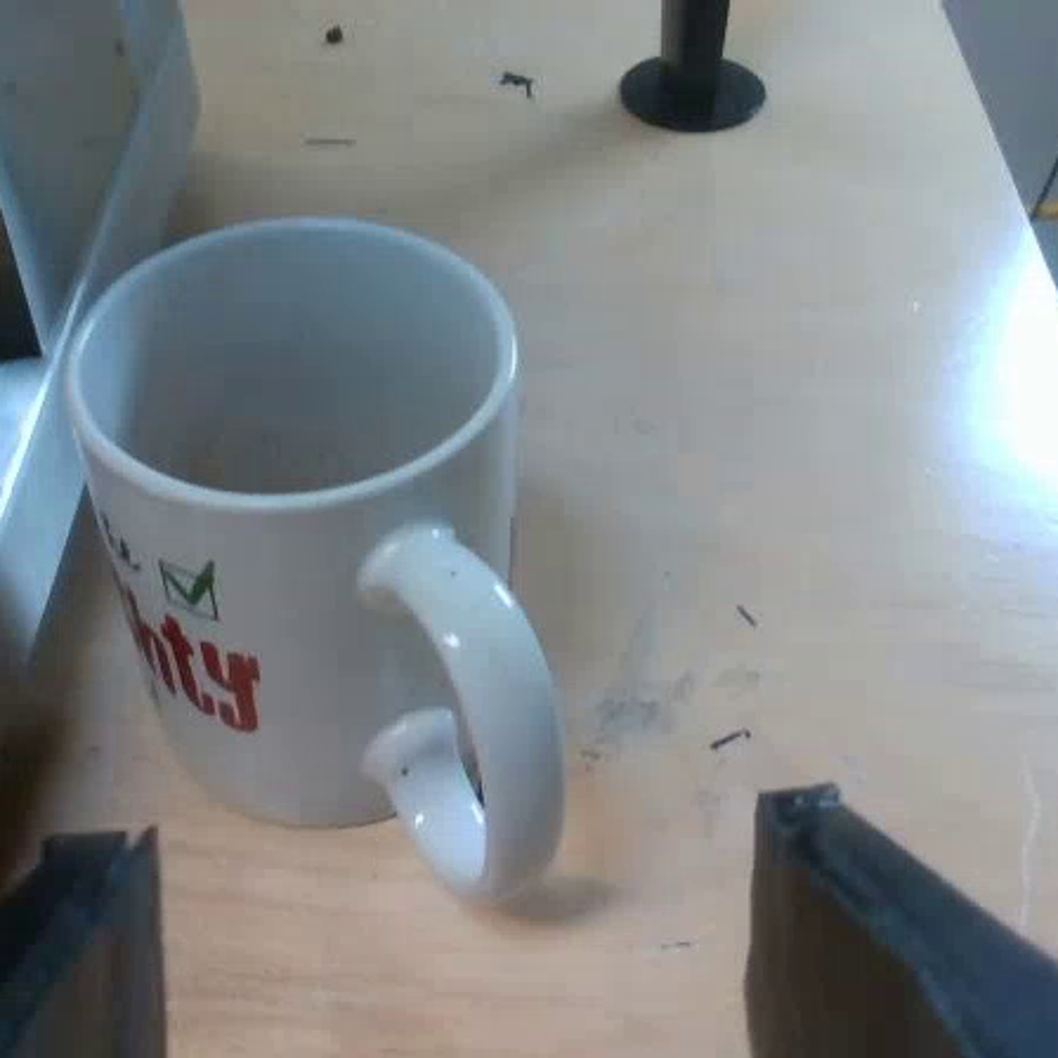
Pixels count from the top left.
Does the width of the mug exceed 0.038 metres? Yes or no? Yes.
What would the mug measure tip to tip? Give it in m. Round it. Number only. 0.12
